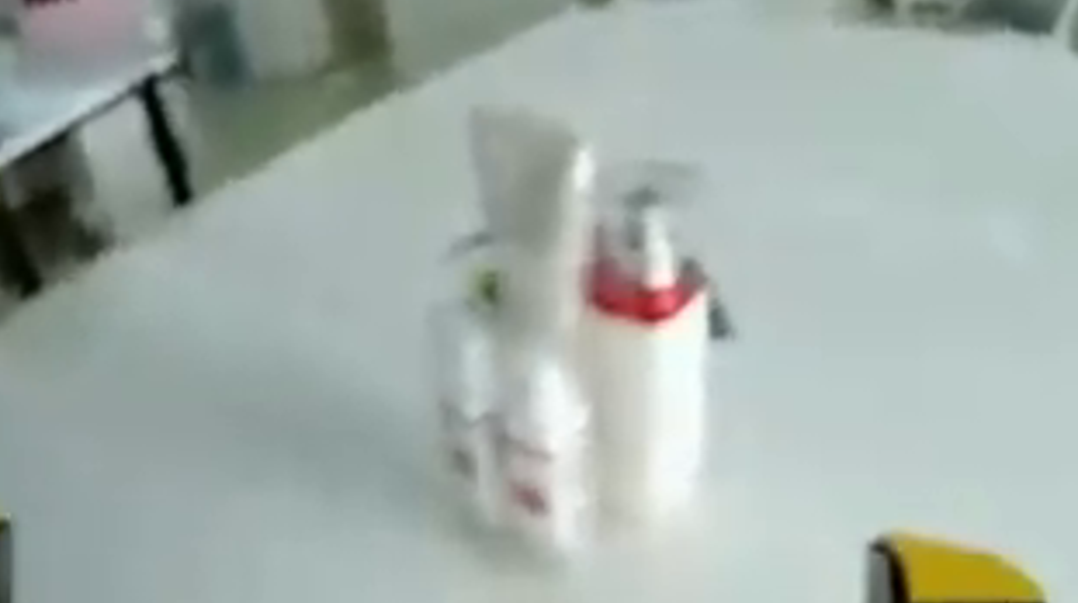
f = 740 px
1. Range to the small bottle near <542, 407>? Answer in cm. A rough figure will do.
26 cm
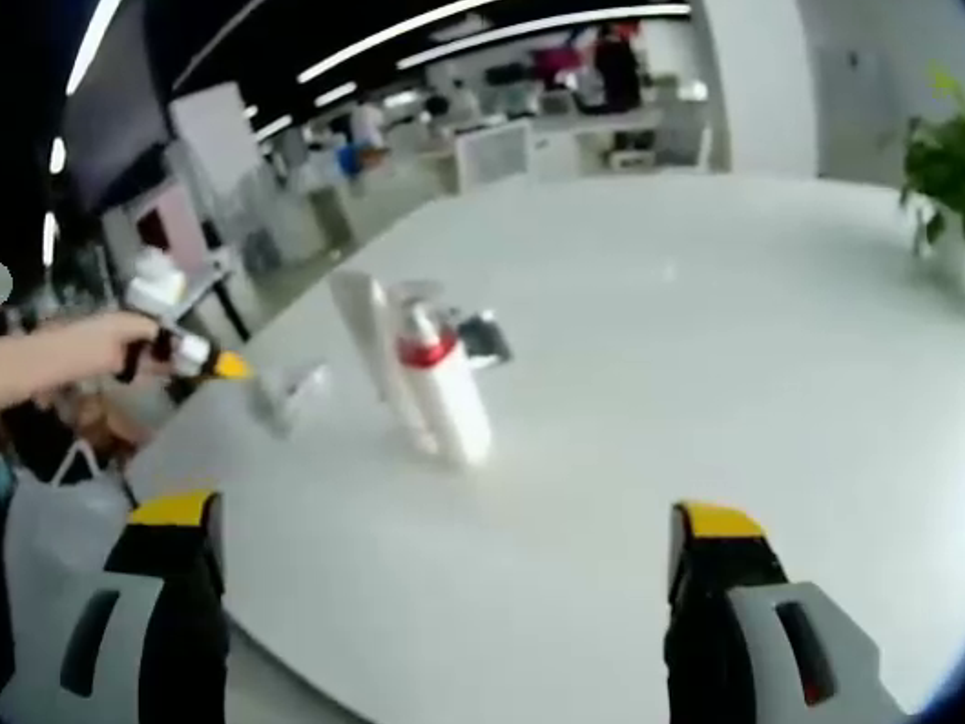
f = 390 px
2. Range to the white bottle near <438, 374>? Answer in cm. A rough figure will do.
27 cm
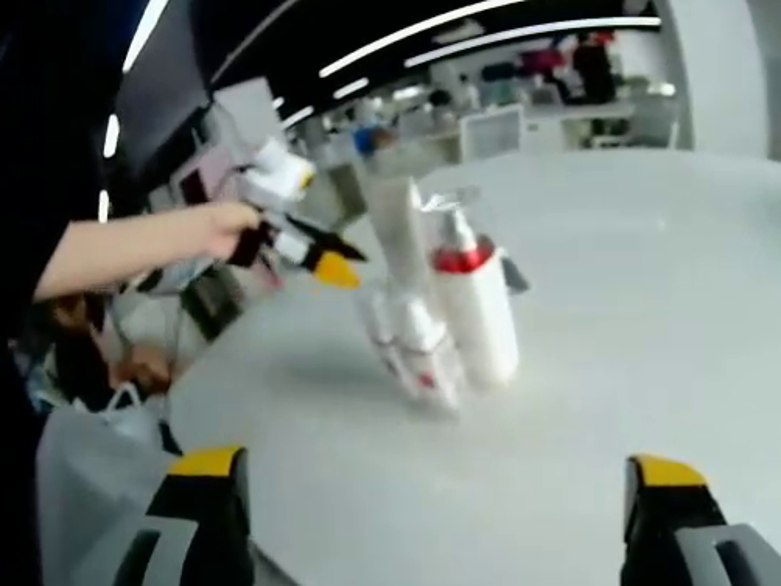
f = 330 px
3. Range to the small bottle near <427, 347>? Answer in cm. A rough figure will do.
22 cm
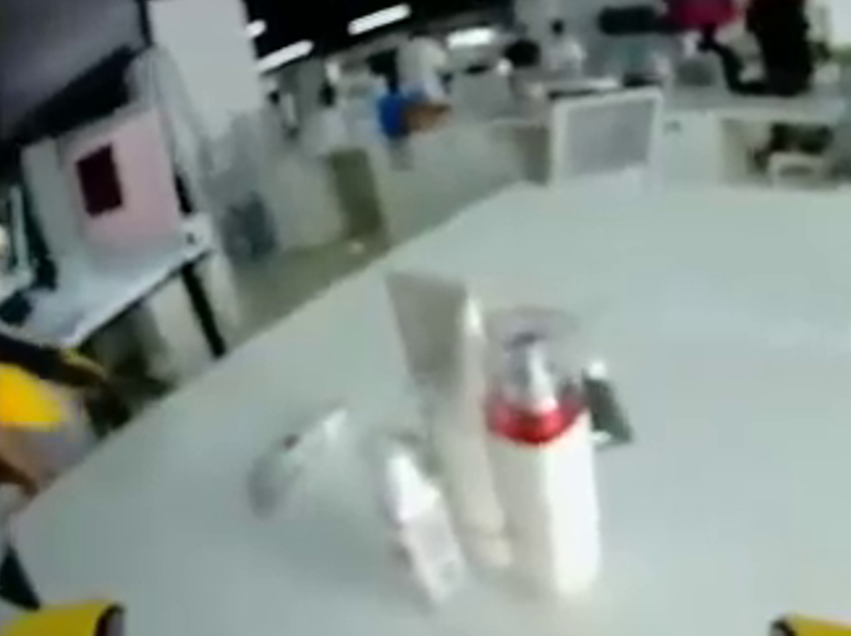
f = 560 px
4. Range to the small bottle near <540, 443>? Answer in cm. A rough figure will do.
24 cm
